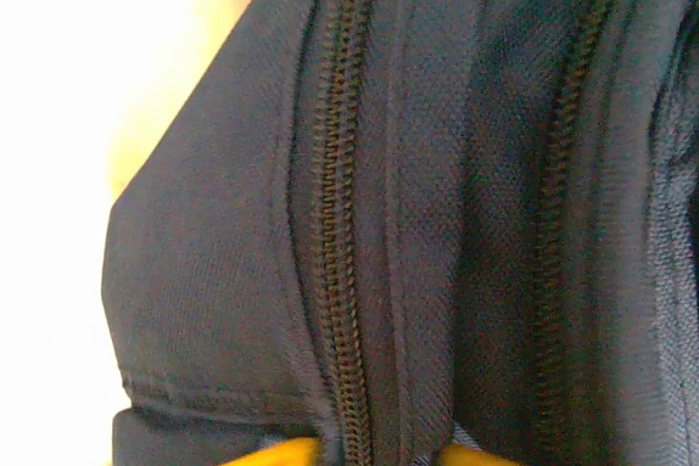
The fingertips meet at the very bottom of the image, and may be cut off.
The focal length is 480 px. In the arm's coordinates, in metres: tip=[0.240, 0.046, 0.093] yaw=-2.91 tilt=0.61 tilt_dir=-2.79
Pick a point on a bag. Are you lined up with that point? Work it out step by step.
Bag: pixel (424, 222)
Where the gripper would land if it went straight down: (378, 464)
Error right in the picture ≈ 0.010 m
Error up in the picture ≈ 0.047 m
Picture right, in the arm's axes = (cos(yaw), sin(yaw)) = (cos(-2.91), sin(-2.91)) = (-0.973, -0.230)
Picture up, in the arm's axes = (-sin(yaw), cos(yaw)) = (0.230, -0.973)
Move = error right × picture right + error up × picture up = 0.010 × (-0.973, -0.230) + 0.047 × (0.230, -0.973) = (0.001, -0.048) m
New position = tip + move = (0.240, 0.046) + (0.001, -0.048) = (0.241, -0.002) m
Length of the move = √(0.001² + (-0.048)²) = 0.048 m
Lined up (within 0.02 m)? 0.048 ≥ 0.02, so no
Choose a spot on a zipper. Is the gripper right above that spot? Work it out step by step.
Zipper: pixel (342, 51)
Where the gripper would land if it went straight down: (378, 464)
Error right in the picture ≈ 0.004 m
Error up in the picture ≈ 0.074 m
Picture right, in the arm's axes = (cos(yaw), sin(yaw)) = (cos(-2.91), sin(-2.91)) = (-0.973, -0.230)
Picture up, in the arm's axes = (-sin(yaw), cos(yaw)) = (0.230, -0.973)
Move = error right × picture right + error up × picture up = 0.004 × (-0.973, -0.230) + 0.074 × (0.230, -0.973) = (0.013, -0.073) m
New position = tip + move = (0.240, 0.046) + (0.013, -0.073) = (0.253, -0.027) m
Length of the move = √(0.013² + (-0.073)²) = 0.074 m
Lined up (within 0.02 m)? 0.074 ≥ 0.02, so no
